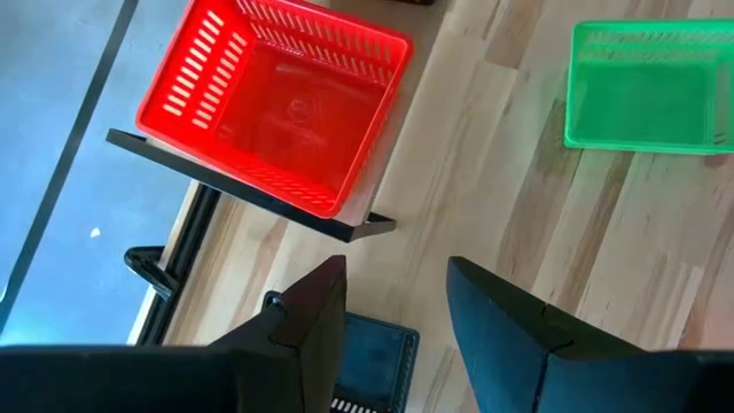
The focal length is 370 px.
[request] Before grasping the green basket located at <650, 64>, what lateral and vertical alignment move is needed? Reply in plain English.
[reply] In the wrist camera view, aligning the jaws with the green basket located at <650, 64> takes a move of 10.6 in right and 2.6 in up.
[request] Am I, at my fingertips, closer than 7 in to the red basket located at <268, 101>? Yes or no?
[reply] no
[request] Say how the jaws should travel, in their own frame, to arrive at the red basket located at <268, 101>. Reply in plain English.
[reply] In gripper coordinates, the offset from the fingertips to the red basket located at <268, 101> is 3.5 in left, 1.4 in up and 7.8 in forward.
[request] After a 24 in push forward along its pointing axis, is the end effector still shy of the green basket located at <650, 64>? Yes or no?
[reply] no
